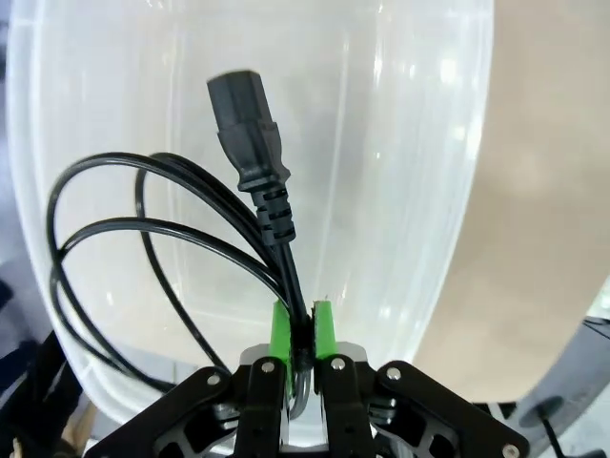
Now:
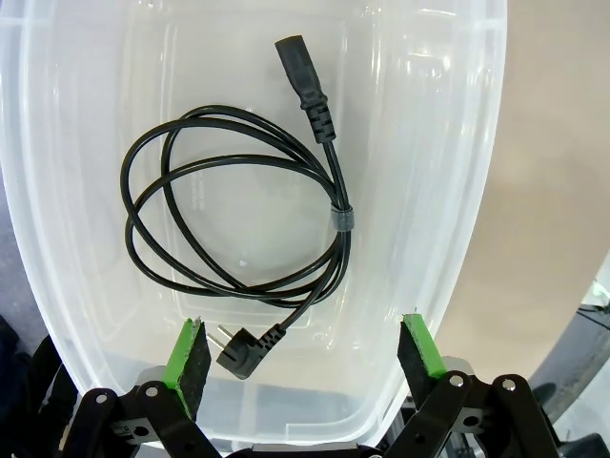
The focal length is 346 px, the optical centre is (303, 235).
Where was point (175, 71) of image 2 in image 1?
[183, 70]
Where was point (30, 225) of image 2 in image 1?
[37, 213]
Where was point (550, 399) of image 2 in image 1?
[557, 412]
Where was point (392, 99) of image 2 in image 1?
[394, 102]
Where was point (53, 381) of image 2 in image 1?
[61, 371]
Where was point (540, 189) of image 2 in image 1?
[546, 196]
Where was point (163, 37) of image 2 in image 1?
[171, 38]
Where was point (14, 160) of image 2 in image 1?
[24, 151]
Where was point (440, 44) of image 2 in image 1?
[444, 48]
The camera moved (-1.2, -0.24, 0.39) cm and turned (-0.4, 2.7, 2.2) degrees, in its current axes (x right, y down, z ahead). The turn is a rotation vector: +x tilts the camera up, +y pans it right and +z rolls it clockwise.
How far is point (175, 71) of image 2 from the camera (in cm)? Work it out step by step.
In image 1: (183, 70)
Lens distortion: too large to triangulate
Depth by eye ~ 19.7 cm
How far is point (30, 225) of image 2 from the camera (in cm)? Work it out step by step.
In image 1: (37, 213)
Lens distortion: too large to triangulate
Depth by eye ~ 13.7 cm
